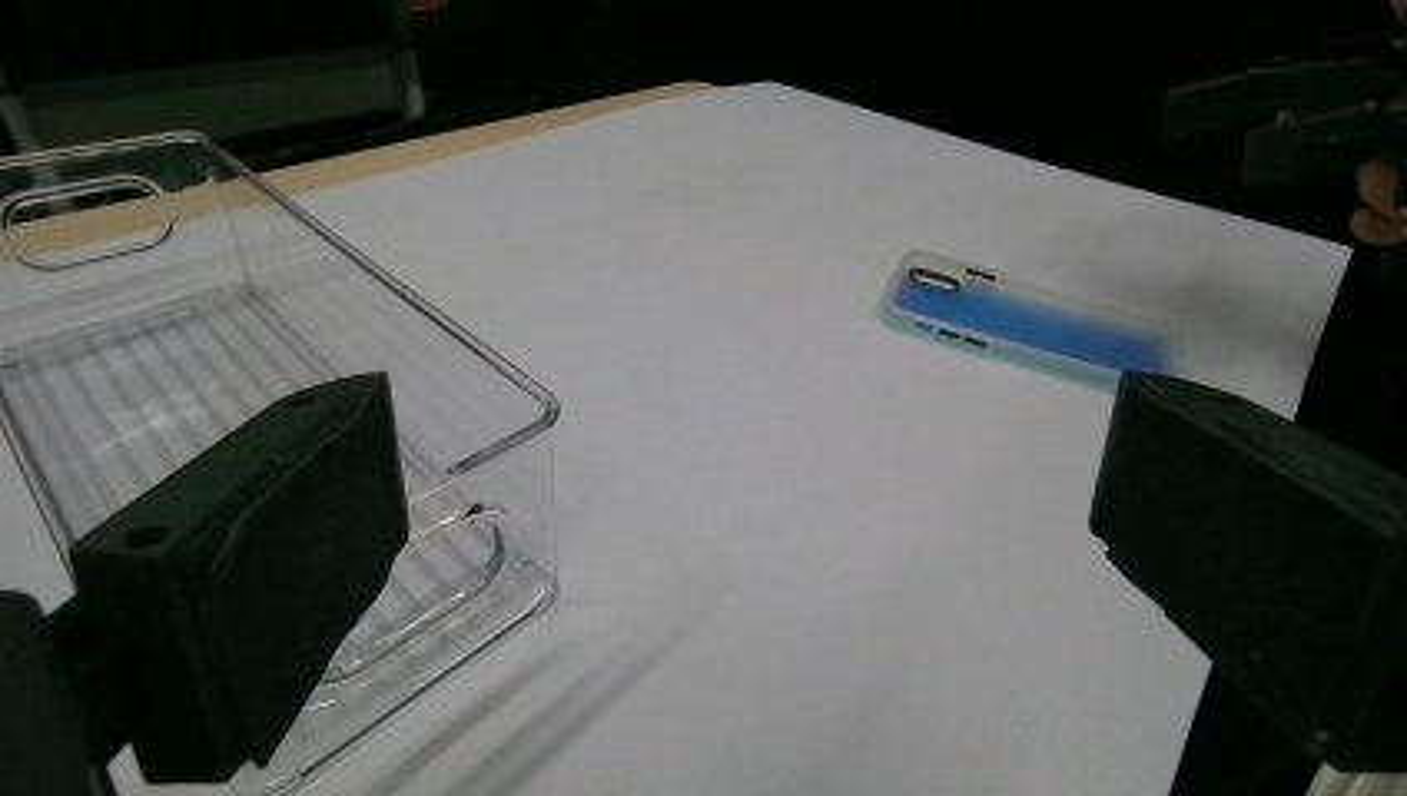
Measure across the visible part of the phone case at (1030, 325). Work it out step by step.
Physical size ≈ 15.1 cm
Opposite edges: (891, 284), (1184, 371)
Size in the image = √((1184 − 891)² + (371 − 284)²) = 306 px
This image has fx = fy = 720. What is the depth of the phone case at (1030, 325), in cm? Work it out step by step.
Distance from the camera = focal length × physical size ÷ size in the image = 720 × 15.1 ÷ 306 = 35.5 cm
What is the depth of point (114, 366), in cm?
28.8
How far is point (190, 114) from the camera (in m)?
1.422
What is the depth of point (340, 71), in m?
1.553
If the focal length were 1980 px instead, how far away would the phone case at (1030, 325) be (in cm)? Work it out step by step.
Distance from the camera = focal length × physical size ÷ size in the image = 1980 × 15.1 ÷ 306 = 97.7 cm
